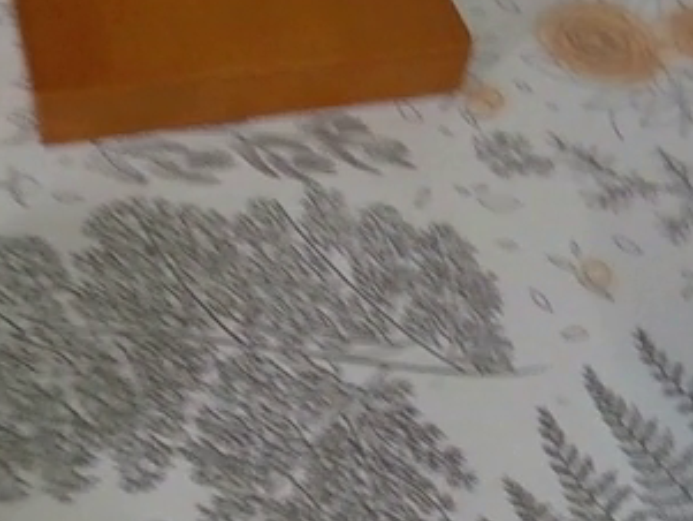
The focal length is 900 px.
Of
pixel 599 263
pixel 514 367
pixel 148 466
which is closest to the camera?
pixel 148 466

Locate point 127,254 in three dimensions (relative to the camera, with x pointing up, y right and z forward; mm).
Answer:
(1, -54, 220)

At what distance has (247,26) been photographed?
0.826ft

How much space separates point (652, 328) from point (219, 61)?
13.2 centimetres

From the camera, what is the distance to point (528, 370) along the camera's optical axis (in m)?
0.219

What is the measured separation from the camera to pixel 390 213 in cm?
24.2

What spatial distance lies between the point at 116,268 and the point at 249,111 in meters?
0.062

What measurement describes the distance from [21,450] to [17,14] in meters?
0.121

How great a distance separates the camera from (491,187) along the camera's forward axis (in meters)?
0.253

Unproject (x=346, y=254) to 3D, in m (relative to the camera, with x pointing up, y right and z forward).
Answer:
(0.001, 0.000, 0.231)

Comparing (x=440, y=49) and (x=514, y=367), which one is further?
(x=440, y=49)

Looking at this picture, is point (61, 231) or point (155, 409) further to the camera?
point (61, 231)

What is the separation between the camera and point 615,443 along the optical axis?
0.210 m

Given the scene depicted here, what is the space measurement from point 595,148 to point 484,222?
48mm

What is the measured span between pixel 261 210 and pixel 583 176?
9.3 centimetres

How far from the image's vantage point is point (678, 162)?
0.892ft

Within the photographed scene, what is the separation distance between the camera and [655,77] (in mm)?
294

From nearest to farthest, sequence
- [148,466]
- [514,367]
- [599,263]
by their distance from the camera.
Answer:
[148,466] < [514,367] < [599,263]

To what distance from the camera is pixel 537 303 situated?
0.232 metres

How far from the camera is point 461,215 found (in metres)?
0.246

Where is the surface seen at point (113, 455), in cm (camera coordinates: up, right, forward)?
(-4.2, -5.0, 18.8)

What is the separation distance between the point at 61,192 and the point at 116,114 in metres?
0.025

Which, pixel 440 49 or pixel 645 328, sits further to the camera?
pixel 440 49
